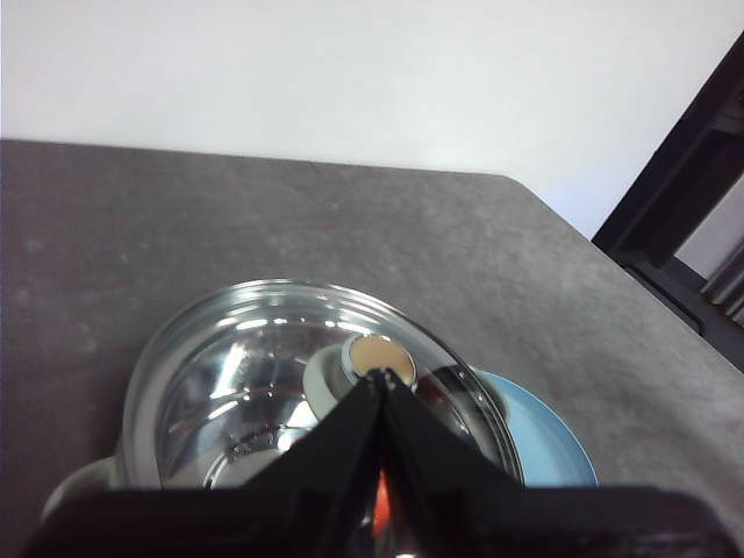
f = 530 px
- gripper lateral delta to the lid at column 233, row 385 (cm; positive means left): +10.0
- the knob at column 374, row 357 left/right from fingers (cm; use signs: + is left): +0.3
- the lid at column 233, row 385 camera range (cm): 35.9
- fingertip approach distance the knob at column 374, row 357 (cm): 14.3
